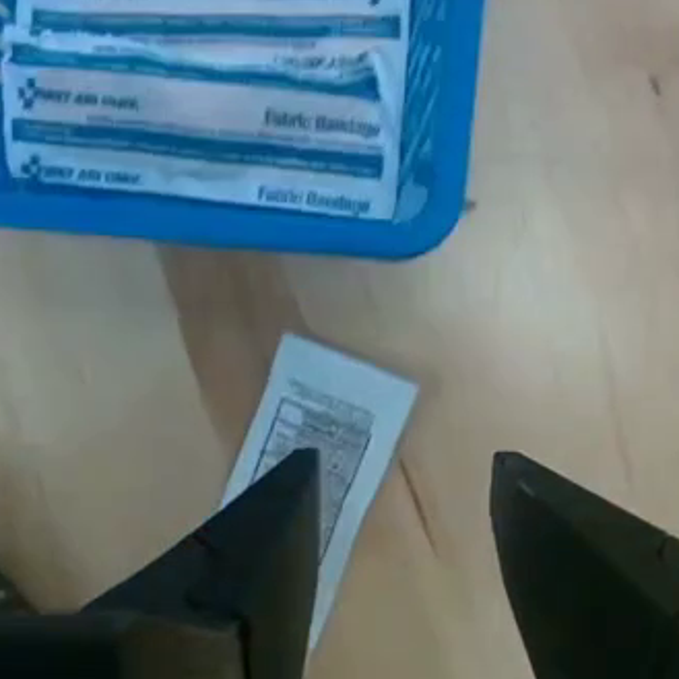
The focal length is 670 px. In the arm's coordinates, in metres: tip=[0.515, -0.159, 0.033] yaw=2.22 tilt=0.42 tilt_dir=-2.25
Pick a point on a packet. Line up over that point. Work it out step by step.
Packet: at (341, 417)
Spot straight below the gripper: (411, 453)
Error right in the picture ≈ -0.015 m
Error up in the picture ≈ 0.008 m
Picture right, in the arm's axes = (cos(yaw), sin(yaw)) = (cos(2.22), sin(2.22)) = (-0.605, 0.797)
Picture up, in the arm's axes = (-sin(yaw), cos(yaw)) = (-0.797, -0.605)
Move = error right · picture right + error up · picture up = -0.015 · (-0.605, 0.797) + 0.008 · (-0.797, -0.605) = (0.003, -0.017) m
Goal = tip + move = (0.515, -0.159) + (0.003, -0.017) = (0.518, -0.176) m
Length of the move = √(0.003² + (-0.017)²) = 0.017 m
Already lined up (within 0.02 m)? 0.017 < 0.02, so yes
